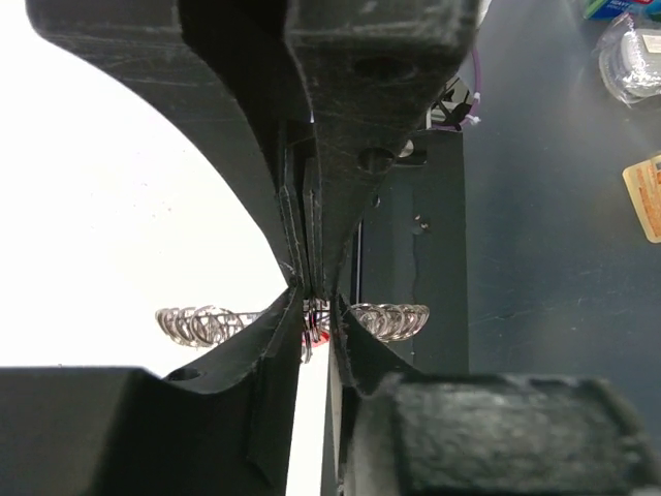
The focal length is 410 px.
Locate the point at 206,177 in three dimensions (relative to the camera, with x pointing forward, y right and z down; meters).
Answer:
(0.472, -0.142, -0.088)

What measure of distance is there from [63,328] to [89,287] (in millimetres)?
47

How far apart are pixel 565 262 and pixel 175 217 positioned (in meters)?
0.493

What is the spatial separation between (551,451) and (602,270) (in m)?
0.616

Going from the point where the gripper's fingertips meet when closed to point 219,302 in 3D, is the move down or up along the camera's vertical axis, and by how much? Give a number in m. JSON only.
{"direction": "down", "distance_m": 0.037}

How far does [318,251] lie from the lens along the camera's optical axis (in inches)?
4.54

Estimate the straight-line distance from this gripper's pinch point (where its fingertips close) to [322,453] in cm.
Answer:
34.4

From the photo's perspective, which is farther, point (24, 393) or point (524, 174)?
point (524, 174)

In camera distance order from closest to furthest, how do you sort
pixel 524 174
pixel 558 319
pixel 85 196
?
pixel 85 196
pixel 558 319
pixel 524 174

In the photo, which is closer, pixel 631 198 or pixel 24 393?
pixel 24 393

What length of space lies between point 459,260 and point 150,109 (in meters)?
0.415

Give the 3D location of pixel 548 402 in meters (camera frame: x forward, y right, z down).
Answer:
(0.033, 0.018, 0.012)

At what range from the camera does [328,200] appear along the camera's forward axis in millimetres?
90

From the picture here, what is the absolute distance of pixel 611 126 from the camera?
1.930 feet

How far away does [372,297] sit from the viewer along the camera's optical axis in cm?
47.7

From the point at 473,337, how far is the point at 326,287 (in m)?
0.409

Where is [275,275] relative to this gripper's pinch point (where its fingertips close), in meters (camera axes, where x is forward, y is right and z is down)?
(0.313, -0.055, 0.009)

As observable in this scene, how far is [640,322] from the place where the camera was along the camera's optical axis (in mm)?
530

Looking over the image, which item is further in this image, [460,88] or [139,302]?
[460,88]

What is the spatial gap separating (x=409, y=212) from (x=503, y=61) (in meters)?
0.281

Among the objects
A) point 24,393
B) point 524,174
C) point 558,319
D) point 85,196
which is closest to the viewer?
point 24,393

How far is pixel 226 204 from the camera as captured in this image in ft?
1.541

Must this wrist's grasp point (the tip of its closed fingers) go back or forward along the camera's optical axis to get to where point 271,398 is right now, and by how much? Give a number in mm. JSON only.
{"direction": "back", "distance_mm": 74}

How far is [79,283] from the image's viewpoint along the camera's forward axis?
0.425 metres

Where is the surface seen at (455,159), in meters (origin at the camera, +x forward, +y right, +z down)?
(0.531, 0.167, -0.122)

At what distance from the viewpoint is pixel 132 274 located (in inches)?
17.17

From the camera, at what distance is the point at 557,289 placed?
1.707 ft
